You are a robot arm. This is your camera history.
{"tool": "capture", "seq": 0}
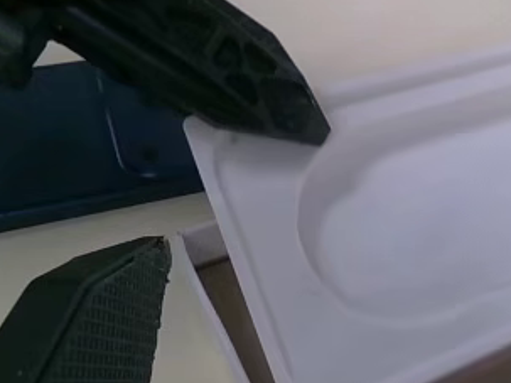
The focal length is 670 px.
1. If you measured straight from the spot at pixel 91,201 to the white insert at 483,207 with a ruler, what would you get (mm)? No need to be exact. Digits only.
129
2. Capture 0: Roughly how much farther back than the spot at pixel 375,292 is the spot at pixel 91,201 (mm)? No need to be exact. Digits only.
65
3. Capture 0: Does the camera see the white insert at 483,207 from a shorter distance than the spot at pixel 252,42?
no
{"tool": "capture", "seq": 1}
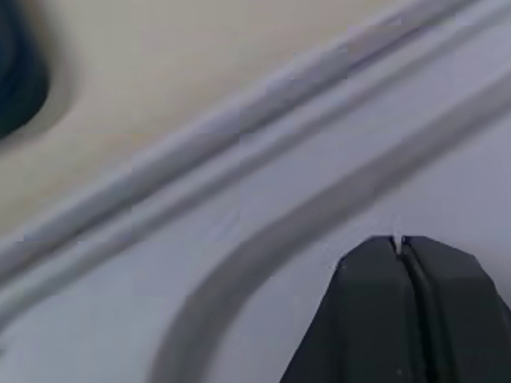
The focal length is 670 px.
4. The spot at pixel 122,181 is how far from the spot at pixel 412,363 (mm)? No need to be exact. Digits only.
57
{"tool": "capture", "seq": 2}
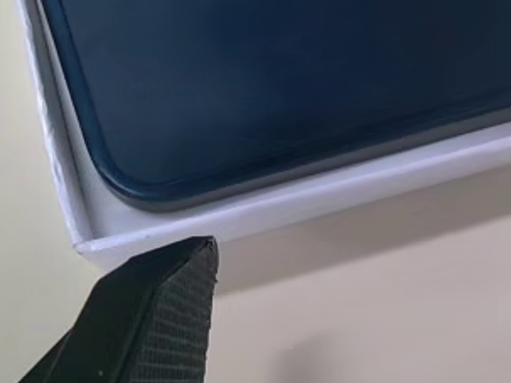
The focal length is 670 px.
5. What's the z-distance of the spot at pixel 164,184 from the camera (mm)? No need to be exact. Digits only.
128
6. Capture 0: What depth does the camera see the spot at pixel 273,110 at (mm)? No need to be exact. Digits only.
167
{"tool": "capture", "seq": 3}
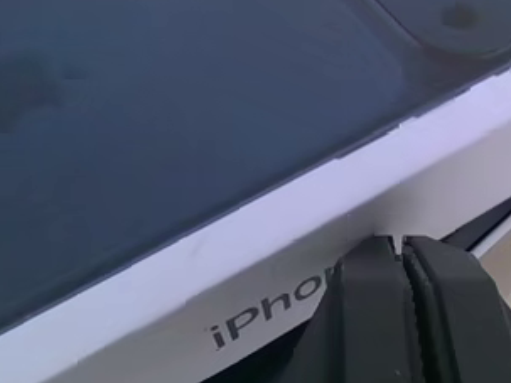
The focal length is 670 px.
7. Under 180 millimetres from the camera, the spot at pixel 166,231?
yes
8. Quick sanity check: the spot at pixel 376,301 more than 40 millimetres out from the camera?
yes
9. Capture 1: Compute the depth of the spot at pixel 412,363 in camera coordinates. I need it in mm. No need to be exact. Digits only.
66
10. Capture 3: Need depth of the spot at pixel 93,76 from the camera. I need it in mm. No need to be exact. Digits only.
108
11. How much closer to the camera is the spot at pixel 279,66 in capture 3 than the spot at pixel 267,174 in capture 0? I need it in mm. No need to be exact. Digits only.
65
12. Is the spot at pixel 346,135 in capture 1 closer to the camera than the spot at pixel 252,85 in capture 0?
yes
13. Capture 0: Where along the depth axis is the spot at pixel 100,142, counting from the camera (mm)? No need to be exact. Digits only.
249
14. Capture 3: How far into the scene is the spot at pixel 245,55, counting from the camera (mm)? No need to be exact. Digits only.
108
